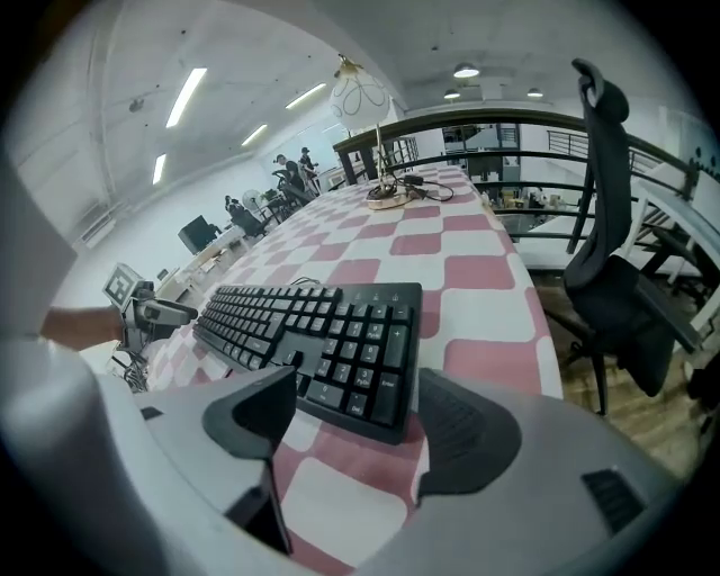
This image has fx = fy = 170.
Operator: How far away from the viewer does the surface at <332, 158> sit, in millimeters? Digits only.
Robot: 4407
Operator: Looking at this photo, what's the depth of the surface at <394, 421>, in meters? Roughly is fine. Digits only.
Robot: 0.09
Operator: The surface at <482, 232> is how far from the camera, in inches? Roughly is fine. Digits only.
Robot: 9
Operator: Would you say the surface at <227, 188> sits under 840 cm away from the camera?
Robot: Yes.
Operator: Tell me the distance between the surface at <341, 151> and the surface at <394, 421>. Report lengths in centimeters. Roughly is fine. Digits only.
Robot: 121
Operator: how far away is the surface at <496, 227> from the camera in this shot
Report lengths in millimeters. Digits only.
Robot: 228
